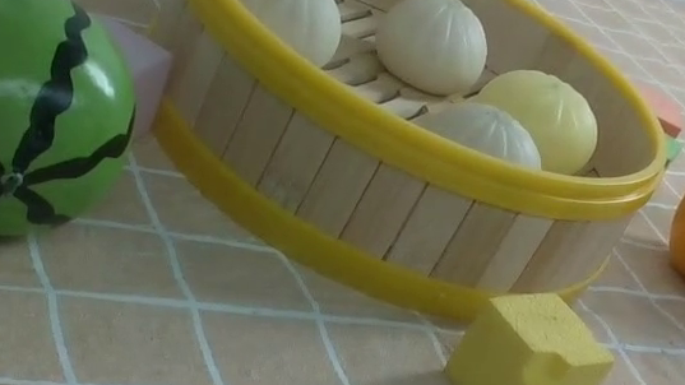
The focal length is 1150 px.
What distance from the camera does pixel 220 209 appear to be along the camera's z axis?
424 mm

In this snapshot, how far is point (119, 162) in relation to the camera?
1.139 feet

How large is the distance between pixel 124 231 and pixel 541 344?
143mm

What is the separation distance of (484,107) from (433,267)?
7.1 centimetres

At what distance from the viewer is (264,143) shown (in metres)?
0.41

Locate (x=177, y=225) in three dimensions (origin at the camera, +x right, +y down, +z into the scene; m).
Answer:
(-0.058, 0.011, 0.402)

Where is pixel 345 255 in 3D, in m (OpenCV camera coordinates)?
(0.001, 0.023, 0.416)

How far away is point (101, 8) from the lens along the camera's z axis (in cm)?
51.8

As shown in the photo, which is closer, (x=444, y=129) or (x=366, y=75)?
(x=444, y=129)

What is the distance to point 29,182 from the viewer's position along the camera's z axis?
1.058 ft

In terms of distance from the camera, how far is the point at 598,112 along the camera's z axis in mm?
542

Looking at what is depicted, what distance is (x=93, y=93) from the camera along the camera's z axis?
0.33 metres

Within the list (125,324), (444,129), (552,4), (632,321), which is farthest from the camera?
(552,4)

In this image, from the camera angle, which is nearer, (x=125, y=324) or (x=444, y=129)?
(x=125, y=324)

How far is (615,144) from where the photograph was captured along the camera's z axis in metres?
0.52

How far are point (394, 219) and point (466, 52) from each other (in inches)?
5.46

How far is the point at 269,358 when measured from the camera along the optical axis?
0.36 metres

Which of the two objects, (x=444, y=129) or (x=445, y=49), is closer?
(x=444, y=129)

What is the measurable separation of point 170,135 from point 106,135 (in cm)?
10.4

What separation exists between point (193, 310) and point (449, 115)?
0.14 m

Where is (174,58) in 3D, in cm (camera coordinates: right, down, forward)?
(-6.4, -5.1, 43.9)

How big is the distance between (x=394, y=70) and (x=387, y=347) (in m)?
0.17

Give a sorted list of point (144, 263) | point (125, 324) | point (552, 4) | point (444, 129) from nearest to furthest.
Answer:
1. point (125, 324)
2. point (144, 263)
3. point (444, 129)
4. point (552, 4)
